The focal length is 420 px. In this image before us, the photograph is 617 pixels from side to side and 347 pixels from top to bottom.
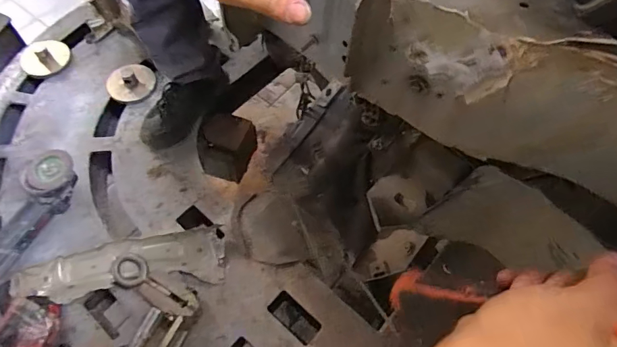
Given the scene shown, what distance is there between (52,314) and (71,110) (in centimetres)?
55.8

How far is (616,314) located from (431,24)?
0.246 metres

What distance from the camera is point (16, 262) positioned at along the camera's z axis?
0.879 m

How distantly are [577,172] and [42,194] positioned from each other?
0.950m

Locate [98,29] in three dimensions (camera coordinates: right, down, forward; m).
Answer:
(-0.607, -0.416, 1.223)

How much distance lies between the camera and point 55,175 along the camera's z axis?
90.5 centimetres

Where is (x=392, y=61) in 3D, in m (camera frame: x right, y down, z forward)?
(0.083, -0.110, 0.416)

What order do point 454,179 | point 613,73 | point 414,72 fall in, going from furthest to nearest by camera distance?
point 454,179 > point 414,72 > point 613,73

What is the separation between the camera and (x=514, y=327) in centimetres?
23.2

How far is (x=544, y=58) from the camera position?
12.07 inches

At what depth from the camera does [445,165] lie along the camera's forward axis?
68.4 centimetres

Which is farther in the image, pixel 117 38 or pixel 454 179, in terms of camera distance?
pixel 117 38

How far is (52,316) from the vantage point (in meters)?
0.793

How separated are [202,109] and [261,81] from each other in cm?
24.3

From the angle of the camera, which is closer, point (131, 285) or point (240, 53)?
point (131, 285)

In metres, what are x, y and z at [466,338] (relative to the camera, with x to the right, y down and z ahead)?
(0.092, 0.097, 0.248)

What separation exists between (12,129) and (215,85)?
20.57 inches

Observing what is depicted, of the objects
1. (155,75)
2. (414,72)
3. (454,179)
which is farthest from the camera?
(155,75)

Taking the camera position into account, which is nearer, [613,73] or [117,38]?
[613,73]

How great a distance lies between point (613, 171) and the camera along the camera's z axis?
1.208 ft

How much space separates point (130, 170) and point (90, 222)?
0.150 m

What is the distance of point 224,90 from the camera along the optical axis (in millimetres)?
1188

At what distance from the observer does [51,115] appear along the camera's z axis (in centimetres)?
111.2
